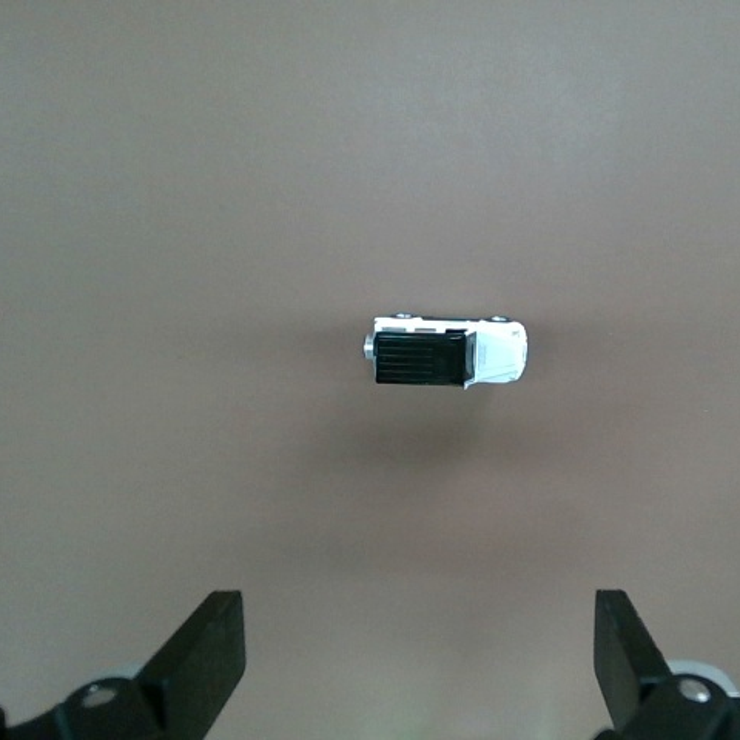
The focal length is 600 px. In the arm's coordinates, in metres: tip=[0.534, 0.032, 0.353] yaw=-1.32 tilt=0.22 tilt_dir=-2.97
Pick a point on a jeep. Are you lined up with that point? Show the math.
Jeep: pixel (447, 355)
Where the gripper would land: (450, 338)
Error right in the picture ≈ -0.003 m
Error up in the picture ≈ -0.014 m
Picture right, in the arm's axes = (cos(yaw), sin(yaw)) = (cos(-1.32), sin(-1.32)) = (0.248, -0.969)
Picture up, in the arm's axes = (-sin(yaw), cos(yaw)) = (0.969, 0.248)
Move = error right × picture right + error up × picture up = -0.003 × (0.248, -0.969) + (-0.014) × (0.969, 0.248) = (-0.014, -0.001) m
Goal = tip + move = (0.534, 0.032) + (-0.014, -0.001) = (0.520, 0.031) m
Length of the move = √((-0.014)² + (-0.001)²) = 0.014 m
Lined up (within 0.02 m)? 0.014 < 0.02, so yes
